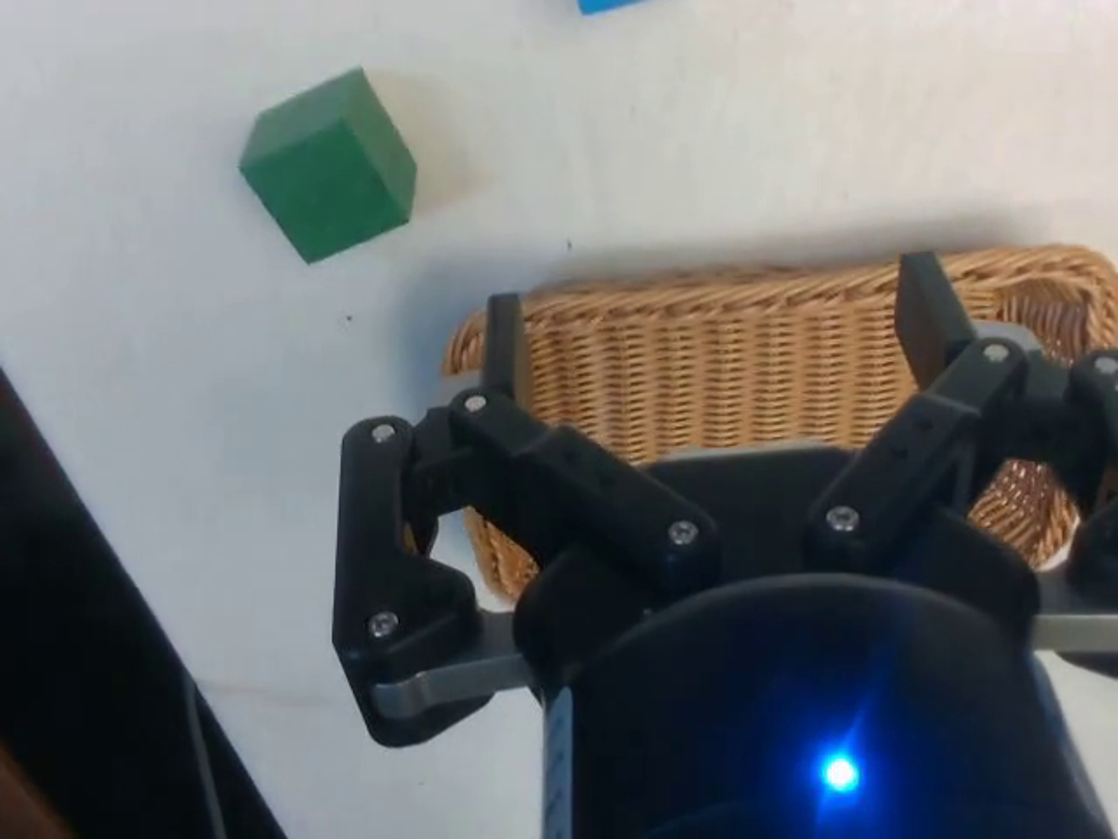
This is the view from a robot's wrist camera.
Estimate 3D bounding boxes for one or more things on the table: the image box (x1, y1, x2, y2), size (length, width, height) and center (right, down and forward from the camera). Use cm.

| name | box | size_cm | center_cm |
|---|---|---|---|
| green cube | [239, 68, 418, 262] | [5.1, 5.1, 5.2] | [-9.2, -10.8, 44.2] |

